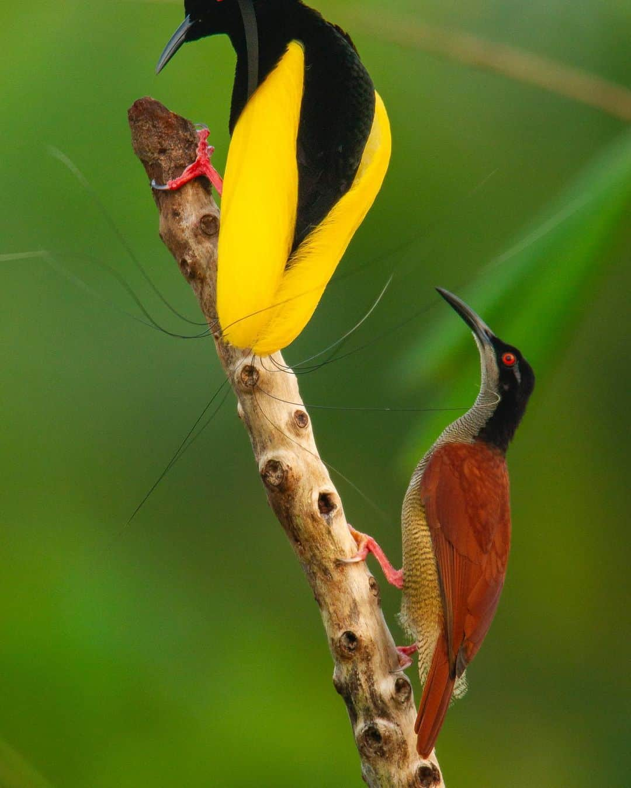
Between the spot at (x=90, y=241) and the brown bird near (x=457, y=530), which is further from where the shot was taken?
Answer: the spot at (x=90, y=241)
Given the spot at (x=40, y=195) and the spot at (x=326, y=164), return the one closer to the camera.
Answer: the spot at (x=326, y=164)
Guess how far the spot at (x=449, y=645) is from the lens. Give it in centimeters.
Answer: approximately 81.6cm
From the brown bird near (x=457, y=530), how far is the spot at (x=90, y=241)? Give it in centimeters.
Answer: approximately 36.8cm
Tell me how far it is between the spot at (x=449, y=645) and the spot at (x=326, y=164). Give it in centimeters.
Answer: approximately 32.5cm
